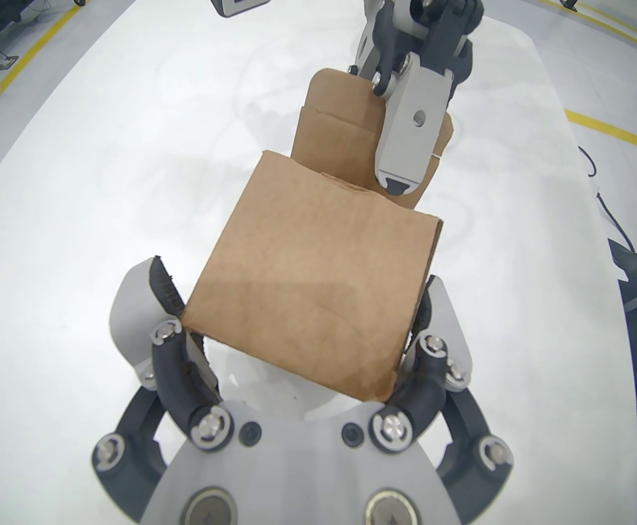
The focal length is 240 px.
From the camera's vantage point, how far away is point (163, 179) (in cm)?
19.4

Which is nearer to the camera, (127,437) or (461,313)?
(127,437)

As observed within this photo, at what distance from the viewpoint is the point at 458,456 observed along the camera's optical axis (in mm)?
65

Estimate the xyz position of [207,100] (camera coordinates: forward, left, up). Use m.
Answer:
(0.226, 0.095, 0.163)

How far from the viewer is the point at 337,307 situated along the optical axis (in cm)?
8.9

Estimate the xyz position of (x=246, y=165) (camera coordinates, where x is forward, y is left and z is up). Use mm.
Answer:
(205, 50, 87)

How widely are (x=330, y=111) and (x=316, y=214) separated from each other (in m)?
0.054

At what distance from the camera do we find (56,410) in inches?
5.23

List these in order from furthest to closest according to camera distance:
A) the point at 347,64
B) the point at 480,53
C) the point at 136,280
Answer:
the point at 480,53 → the point at 347,64 → the point at 136,280

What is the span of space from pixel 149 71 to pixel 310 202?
27.8cm

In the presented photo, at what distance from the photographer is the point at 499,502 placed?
0.136 m

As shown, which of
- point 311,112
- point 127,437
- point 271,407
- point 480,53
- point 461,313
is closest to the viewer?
point 127,437

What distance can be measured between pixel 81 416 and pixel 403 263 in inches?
7.99

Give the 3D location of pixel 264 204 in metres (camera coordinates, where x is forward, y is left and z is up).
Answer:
(0.100, 0.017, 0.026)

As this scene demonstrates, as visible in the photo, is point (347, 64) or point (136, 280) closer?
point (136, 280)

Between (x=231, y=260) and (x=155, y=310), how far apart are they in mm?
31

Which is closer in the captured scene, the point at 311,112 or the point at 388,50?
the point at 388,50

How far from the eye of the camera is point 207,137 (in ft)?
0.694

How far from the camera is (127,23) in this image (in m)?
0.263

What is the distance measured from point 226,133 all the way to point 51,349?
213 millimetres

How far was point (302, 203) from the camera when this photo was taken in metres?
0.102

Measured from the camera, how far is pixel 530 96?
278 millimetres

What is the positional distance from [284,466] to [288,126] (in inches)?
9.75
